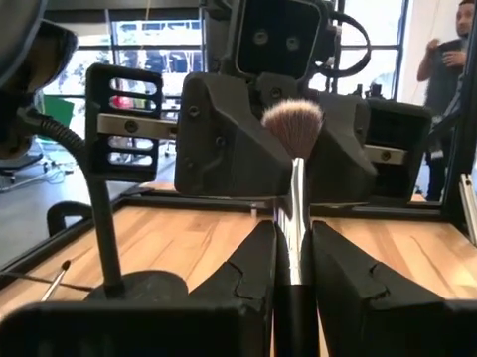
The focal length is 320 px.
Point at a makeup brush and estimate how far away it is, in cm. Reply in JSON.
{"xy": [292, 119], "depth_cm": 12.9}
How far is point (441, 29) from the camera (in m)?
3.669
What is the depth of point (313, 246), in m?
0.093
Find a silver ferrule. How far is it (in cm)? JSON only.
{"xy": [292, 218], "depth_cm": 10.4}
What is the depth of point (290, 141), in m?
0.128
